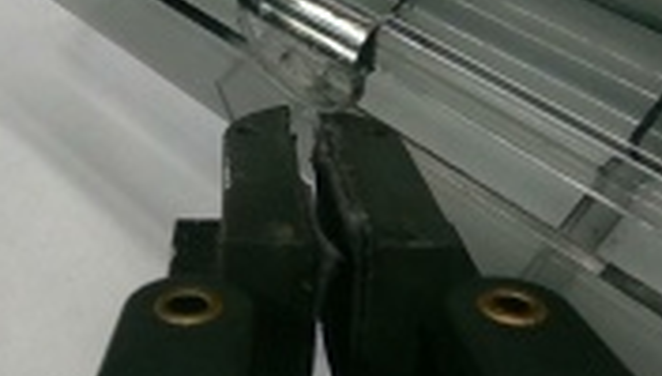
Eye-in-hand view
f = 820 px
Q: Point column 39, row 276 — depth?
A: about 0.156 meters
Q: Point column 607, row 122 — depth?
A: about 0.151 meters
Q: Point column 189, row 137 — depth?
A: about 0.167 meters
Q: Point column 408, row 223 — depth?
A: about 0.078 meters
Q: Point column 287, row 265 — depth?
A: about 0.075 meters
Q: Point column 419, row 242 — depth?
A: about 0.075 meters
